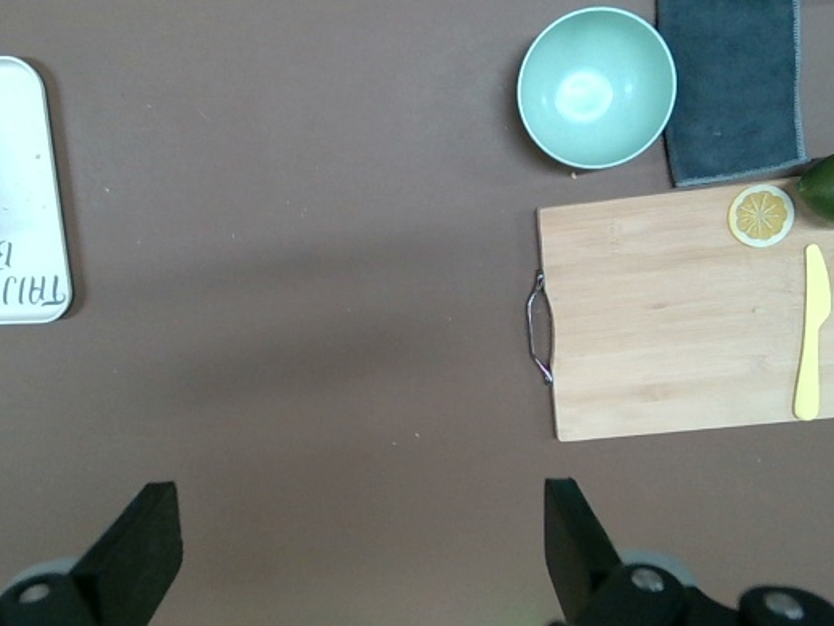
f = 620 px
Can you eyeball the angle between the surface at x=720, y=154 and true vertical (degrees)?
85
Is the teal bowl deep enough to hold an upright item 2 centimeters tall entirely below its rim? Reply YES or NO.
YES.
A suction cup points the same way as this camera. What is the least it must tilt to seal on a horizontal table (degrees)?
15
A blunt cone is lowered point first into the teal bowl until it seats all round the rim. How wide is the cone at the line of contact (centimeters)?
12
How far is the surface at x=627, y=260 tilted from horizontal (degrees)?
0
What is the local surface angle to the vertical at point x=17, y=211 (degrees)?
90
